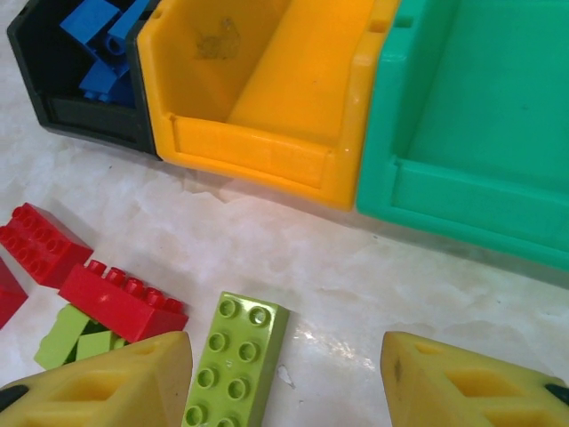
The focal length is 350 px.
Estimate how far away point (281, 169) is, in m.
0.171
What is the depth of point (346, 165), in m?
0.151
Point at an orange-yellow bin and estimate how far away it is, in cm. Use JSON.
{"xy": [258, 84], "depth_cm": 24.2}
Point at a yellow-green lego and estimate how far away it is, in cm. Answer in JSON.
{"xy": [229, 389], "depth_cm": 15.3}
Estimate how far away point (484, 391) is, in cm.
7.1
